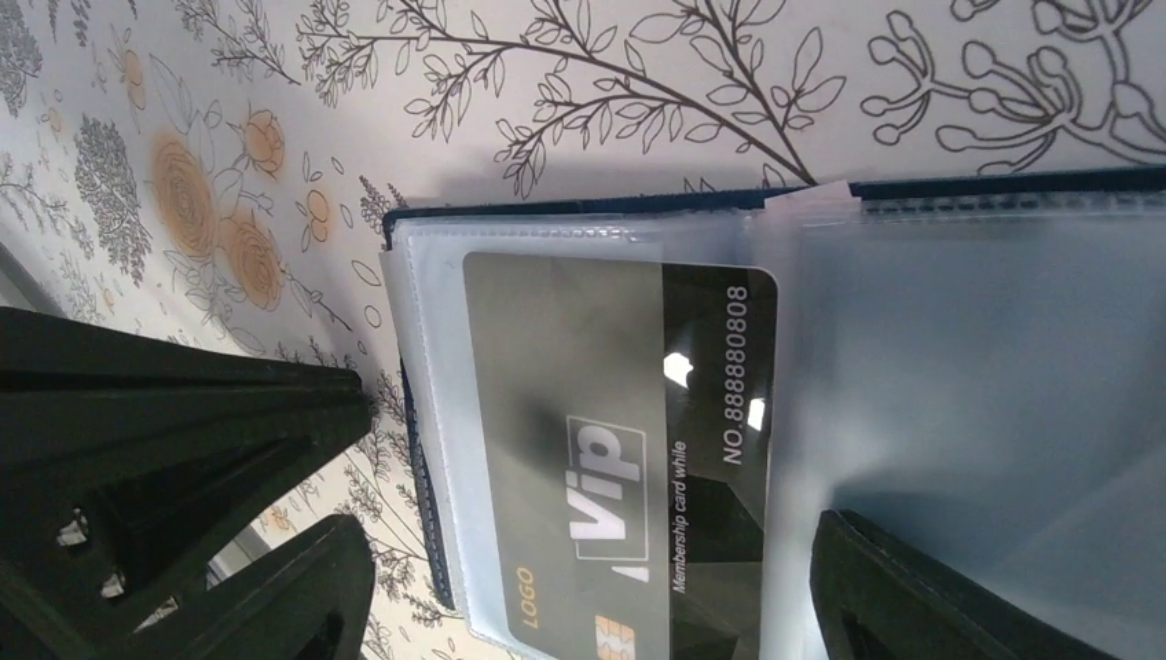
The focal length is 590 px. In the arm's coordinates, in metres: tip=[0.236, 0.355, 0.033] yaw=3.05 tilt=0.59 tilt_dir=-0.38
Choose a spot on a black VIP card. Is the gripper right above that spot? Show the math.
Black VIP card: pixel (624, 344)
Going straight down, the gripper lands at: (624, 519)
Gap right in the picture ~ 0.001 m
Gap up in the picture ~ 0.032 m
Picture right, in the arm's axes = (cos(yaw), sin(yaw)) = (cos(3.05), sin(3.05)) = (-0.996, 0.091)
Picture up, in the arm's axes = (-sin(yaw), cos(yaw)) = (-0.091, -0.996)
Move = gap right * picture right + gap up * picture up = 0.001 * (-0.996, 0.091) + 0.032 * (-0.091, -0.996) = (-0.004, -0.032) m
New position = tip + move = (0.236, 0.355) + (-0.004, -0.032) = (0.232, 0.323) m
Length of the move = sqrt((-0.004)**2 + (-0.032)**2) = 0.032 m
Lined up (within 0.02 m)? 0.032 >= 0.02, so no
